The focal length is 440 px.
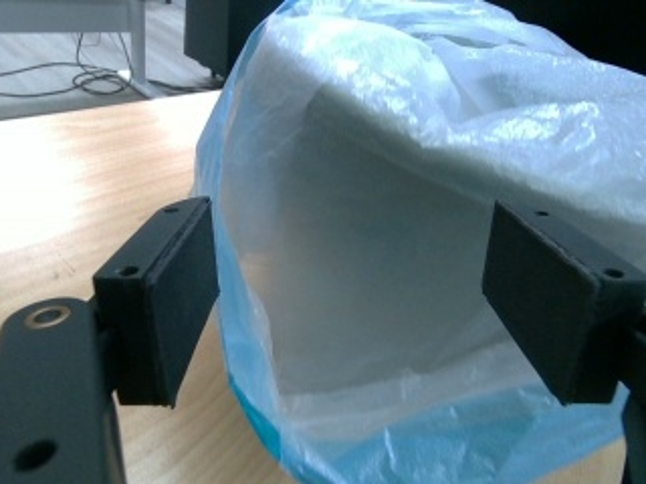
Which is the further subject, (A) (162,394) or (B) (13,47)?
(B) (13,47)

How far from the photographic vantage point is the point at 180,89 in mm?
2137

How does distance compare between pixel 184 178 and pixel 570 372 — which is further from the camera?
pixel 184 178

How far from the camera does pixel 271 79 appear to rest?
0.141m

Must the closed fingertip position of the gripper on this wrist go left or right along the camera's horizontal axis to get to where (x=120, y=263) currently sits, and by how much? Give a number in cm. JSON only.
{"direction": "left", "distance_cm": 4.3}

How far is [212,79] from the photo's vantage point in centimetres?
233.7

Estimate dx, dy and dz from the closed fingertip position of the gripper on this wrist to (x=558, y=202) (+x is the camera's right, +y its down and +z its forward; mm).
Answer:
(58, -6, 10)

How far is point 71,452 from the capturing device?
0.172ft

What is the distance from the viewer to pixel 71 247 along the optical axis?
0.330 metres

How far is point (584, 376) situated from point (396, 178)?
0.222ft

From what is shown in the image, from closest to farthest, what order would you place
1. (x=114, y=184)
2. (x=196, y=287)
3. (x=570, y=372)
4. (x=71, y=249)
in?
1. (x=570, y=372)
2. (x=196, y=287)
3. (x=71, y=249)
4. (x=114, y=184)

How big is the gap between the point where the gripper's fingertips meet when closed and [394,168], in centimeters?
2.6

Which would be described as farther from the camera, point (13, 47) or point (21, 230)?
point (13, 47)

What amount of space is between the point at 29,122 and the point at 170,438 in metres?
0.388

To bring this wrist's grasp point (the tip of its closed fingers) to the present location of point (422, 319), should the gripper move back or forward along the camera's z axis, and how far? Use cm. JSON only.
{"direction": "forward", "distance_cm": 4.2}

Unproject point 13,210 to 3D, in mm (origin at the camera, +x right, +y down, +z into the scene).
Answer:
(-245, -25, 347)

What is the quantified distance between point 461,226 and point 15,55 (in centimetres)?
253.6

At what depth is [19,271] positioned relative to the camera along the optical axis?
301 mm

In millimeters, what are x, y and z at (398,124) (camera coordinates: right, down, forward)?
(20, -31, 114)

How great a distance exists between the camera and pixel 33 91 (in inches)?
70.38

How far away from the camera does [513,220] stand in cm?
9.4

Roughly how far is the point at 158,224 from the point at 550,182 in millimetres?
100

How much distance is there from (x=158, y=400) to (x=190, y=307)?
0.066ft

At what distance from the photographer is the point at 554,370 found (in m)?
0.083

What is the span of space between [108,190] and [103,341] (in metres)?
0.360

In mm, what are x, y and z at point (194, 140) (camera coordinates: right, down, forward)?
(-147, -117, 503)

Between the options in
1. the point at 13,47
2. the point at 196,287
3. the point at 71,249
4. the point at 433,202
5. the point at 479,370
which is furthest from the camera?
the point at 13,47
